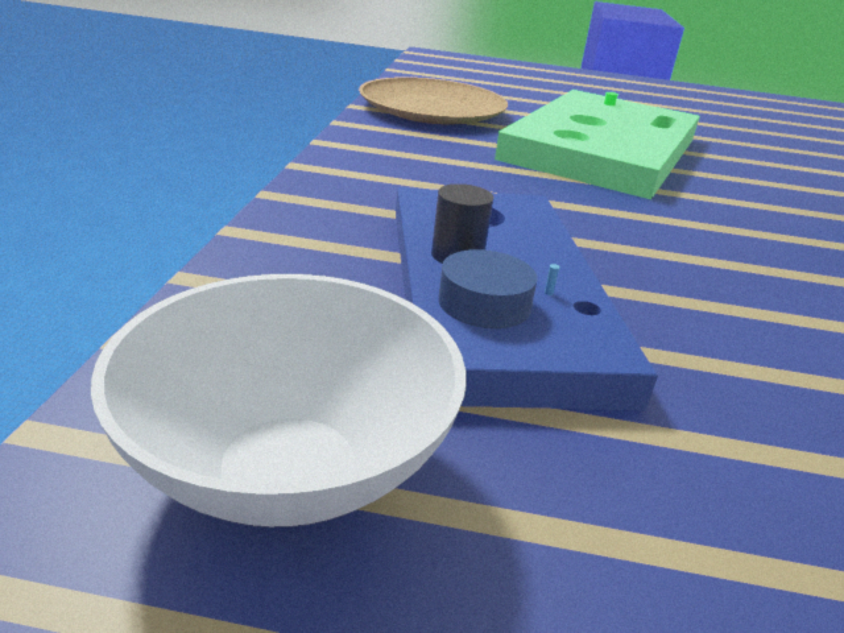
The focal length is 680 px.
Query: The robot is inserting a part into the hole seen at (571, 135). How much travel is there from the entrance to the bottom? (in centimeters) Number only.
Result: 0.6
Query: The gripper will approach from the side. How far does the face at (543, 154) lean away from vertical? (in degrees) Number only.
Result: 0
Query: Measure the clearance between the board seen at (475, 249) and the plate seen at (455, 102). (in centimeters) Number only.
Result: 17.2
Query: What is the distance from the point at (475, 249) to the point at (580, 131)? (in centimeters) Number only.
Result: 26.9
